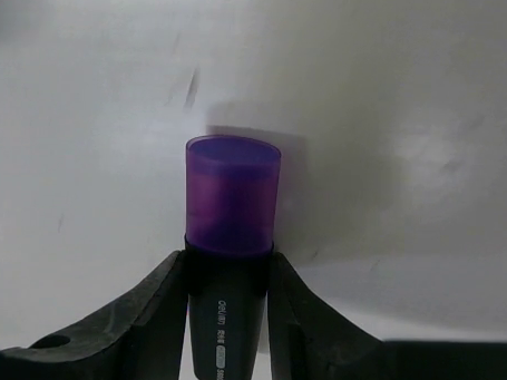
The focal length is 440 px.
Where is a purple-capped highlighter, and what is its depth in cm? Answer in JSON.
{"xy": [231, 169], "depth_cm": 11.3}
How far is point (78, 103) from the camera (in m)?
0.13
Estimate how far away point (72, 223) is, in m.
0.16
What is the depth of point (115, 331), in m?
0.08
